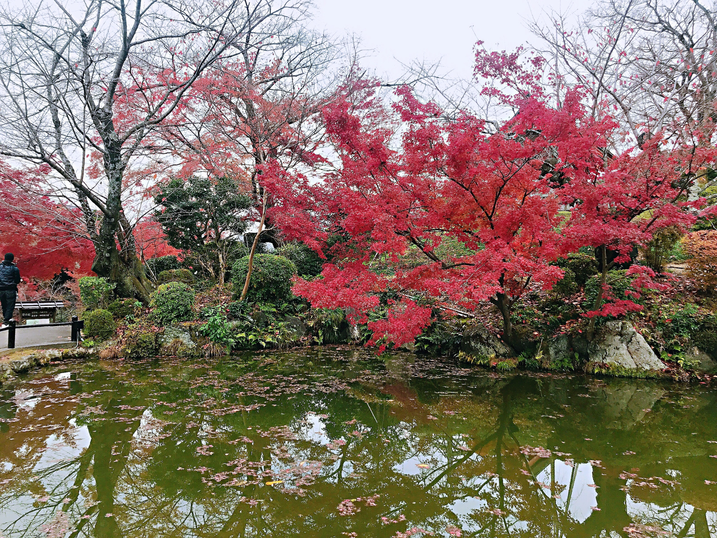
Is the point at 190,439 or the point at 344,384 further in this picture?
the point at 344,384

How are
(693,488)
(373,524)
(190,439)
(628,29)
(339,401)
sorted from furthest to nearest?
(628,29)
(339,401)
(190,439)
(693,488)
(373,524)

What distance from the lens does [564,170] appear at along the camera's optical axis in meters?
6.34

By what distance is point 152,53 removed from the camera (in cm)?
918

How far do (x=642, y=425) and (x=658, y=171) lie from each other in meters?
3.65

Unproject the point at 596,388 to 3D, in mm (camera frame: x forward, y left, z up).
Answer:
(6289, -3930, -1966)

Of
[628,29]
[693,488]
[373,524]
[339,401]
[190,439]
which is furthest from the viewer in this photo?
[628,29]

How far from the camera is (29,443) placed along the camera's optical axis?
395 cm

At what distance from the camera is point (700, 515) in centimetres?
289

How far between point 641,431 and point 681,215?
326 cm

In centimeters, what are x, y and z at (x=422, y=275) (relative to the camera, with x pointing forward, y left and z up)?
(675, -113, -12)

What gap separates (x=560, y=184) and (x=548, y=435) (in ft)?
21.7

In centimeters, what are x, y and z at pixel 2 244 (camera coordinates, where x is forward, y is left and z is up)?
(993, 927, 63)

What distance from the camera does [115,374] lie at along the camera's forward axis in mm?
6941

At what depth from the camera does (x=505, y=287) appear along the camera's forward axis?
726 centimetres

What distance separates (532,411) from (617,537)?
9.06 feet

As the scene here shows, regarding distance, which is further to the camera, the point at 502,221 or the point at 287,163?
the point at 287,163

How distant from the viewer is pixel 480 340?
8156mm

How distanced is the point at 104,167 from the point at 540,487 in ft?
36.5

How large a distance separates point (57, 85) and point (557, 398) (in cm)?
1116

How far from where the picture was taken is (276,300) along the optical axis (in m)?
10.5

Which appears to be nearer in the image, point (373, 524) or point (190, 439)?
point (373, 524)

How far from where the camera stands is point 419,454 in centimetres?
396
